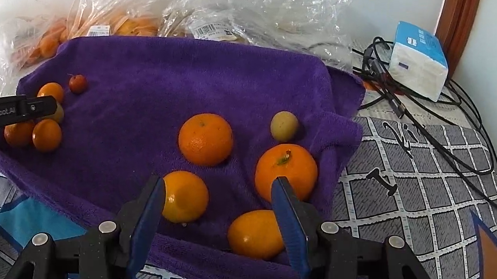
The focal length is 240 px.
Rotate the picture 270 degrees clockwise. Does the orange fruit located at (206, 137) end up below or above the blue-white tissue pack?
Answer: Below
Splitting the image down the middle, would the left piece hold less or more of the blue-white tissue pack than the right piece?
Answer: Less
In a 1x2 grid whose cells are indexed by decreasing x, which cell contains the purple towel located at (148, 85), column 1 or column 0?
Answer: Column 1
